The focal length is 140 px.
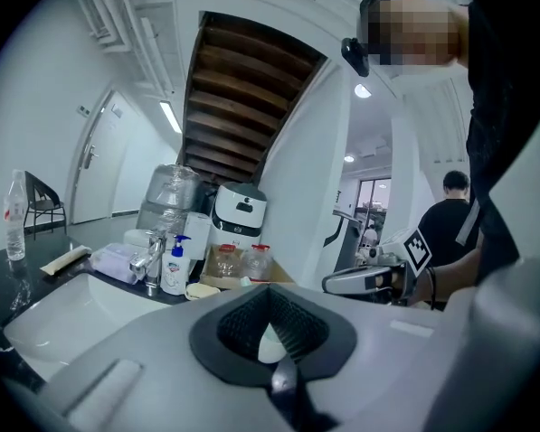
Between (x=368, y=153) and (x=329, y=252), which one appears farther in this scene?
(x=368, y=153)

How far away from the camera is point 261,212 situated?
4.861 feet

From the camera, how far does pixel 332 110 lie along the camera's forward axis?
2.988ft

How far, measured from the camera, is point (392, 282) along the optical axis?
16.0 cm

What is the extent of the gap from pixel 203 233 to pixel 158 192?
2.291 feet

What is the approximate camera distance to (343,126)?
2.712ft

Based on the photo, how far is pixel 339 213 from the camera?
1.200 meters

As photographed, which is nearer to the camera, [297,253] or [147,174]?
[297,253]

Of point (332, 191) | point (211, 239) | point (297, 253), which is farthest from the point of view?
point (211, 239)

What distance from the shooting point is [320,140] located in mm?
992

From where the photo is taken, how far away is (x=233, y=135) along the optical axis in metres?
1.713

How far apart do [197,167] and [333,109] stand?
2.160 metres

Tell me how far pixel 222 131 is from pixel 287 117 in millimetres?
902

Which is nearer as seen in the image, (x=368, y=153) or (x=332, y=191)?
(x=332, y=191)

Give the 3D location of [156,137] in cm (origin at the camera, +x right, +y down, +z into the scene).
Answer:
(-285.9, -200.6, 261.8)

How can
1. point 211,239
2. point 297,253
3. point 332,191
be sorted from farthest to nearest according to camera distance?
point 211,239, point 297,253, point 332,191

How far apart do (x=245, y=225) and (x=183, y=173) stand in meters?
0.837

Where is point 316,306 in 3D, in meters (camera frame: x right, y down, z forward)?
(0.025, 0.049, 0.064)

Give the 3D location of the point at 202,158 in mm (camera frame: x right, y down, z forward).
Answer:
(-1162, -992, 2119)

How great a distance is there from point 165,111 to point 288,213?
10.049ft

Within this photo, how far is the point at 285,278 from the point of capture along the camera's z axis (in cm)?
93.7

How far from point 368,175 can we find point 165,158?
8.755 m

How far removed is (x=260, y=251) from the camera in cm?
113.9
